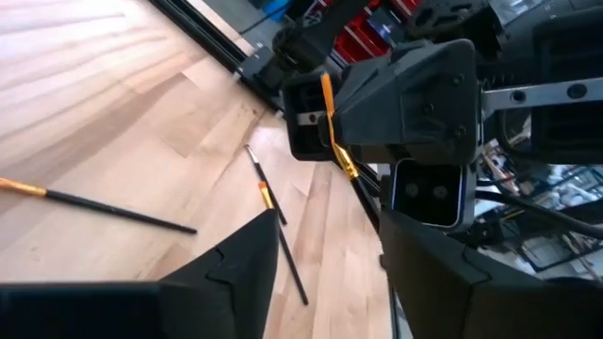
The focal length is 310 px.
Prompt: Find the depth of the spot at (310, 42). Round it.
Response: Looks like 0.52m.

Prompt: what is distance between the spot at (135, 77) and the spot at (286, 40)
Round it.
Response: They're about 0.26m apart.

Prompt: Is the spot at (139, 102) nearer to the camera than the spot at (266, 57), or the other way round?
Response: the spot at (139, 102)

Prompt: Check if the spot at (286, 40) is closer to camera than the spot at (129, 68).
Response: no

